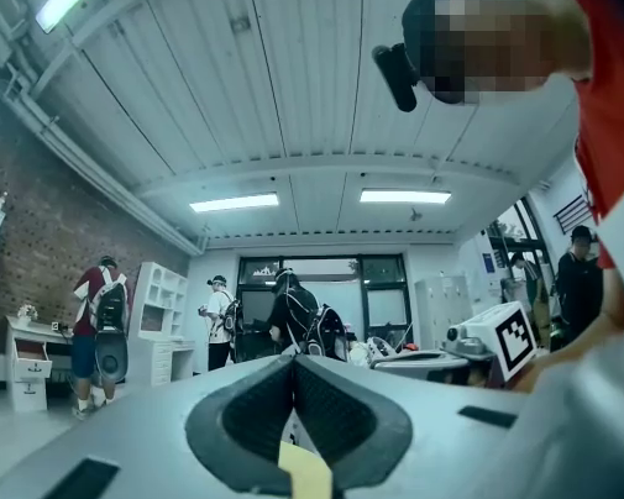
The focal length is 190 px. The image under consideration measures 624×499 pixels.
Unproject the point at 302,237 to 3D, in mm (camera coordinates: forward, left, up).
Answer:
(3773, 197, 240)

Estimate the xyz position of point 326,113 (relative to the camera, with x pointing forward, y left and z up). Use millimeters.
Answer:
(1590, -170, 1307)

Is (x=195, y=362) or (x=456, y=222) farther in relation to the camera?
(x=456, y=222)

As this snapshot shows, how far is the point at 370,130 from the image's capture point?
1770 millimetres

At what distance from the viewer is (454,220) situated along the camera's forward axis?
3.31 m

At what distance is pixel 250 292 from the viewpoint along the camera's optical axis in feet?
11.98

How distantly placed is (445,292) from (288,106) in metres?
3.53

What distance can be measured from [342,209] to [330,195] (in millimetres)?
419

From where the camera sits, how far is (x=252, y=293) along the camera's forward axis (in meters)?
3.64

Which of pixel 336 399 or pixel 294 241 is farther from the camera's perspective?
pixel 294 241

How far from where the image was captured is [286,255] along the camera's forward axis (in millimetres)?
3988

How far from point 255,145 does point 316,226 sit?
198.3 cm

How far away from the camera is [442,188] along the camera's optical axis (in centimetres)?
250.3

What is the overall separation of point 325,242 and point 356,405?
368.0 cm

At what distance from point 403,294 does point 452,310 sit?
1052mm

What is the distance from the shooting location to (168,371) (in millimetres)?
1889

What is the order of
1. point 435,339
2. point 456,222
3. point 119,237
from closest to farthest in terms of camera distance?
point 119,237 → point 435,339 → point 456,222

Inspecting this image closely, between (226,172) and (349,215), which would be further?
(349,215)

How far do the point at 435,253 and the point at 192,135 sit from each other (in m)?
4.66

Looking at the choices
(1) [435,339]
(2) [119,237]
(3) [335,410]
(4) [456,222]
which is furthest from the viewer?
(4) [456,222]

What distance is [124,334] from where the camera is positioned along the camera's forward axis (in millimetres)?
1054

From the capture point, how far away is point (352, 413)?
64 mm

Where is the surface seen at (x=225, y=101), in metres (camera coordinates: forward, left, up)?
(1.366, 0.751, 1.389)
